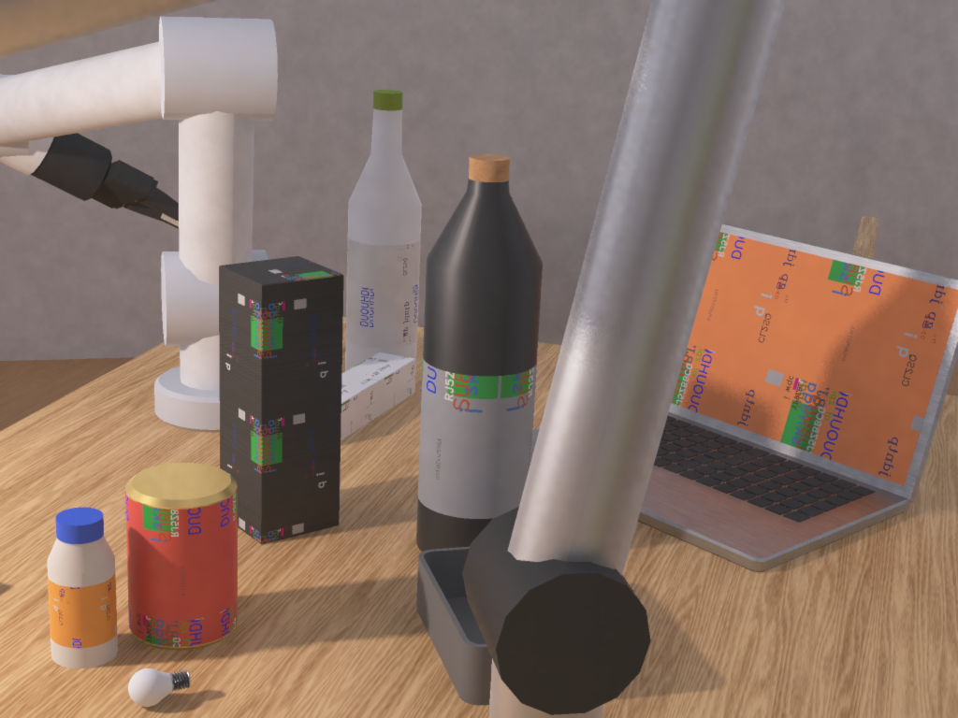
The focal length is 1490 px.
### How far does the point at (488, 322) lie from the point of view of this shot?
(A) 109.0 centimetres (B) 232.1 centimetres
A

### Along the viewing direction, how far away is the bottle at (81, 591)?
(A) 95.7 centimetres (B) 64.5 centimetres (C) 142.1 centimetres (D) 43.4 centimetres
A

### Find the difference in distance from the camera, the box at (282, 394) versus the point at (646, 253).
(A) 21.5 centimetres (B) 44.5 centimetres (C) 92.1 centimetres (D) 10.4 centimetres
B

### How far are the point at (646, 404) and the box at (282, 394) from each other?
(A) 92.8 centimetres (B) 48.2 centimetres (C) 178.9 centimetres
B

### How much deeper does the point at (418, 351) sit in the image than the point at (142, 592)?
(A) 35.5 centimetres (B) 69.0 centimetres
B

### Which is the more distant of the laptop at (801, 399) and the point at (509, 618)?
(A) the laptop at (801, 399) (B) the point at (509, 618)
A

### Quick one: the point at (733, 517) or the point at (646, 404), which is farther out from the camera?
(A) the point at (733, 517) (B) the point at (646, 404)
A

